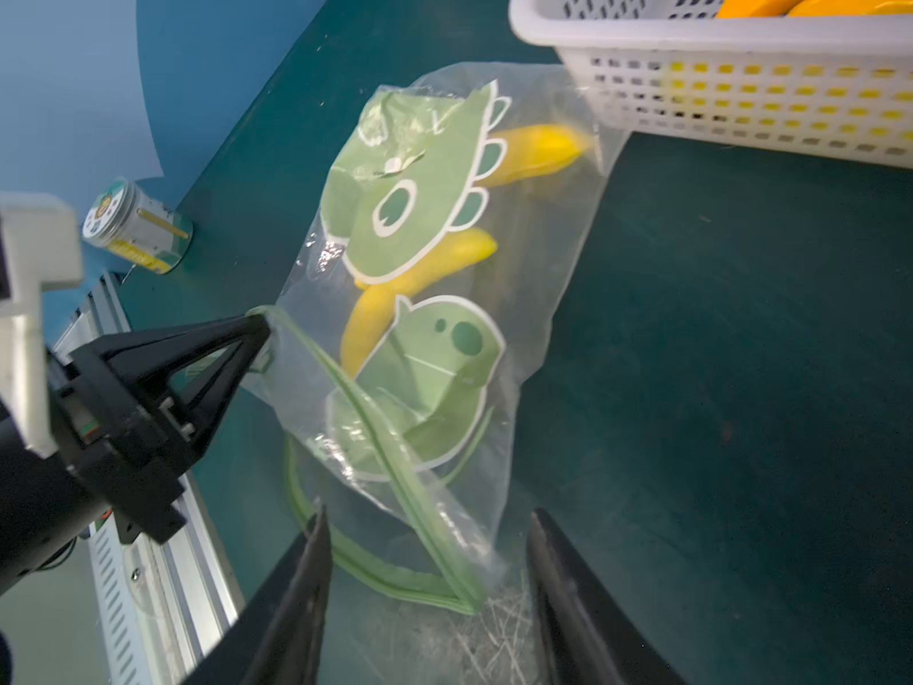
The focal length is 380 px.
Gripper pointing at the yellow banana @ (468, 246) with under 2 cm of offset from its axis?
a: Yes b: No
b
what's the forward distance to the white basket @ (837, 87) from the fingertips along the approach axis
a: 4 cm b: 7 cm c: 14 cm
c
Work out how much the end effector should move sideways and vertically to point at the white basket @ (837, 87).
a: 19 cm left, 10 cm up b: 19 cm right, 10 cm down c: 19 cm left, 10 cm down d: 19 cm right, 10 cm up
d
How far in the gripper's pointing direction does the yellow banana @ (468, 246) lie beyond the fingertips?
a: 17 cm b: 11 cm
a
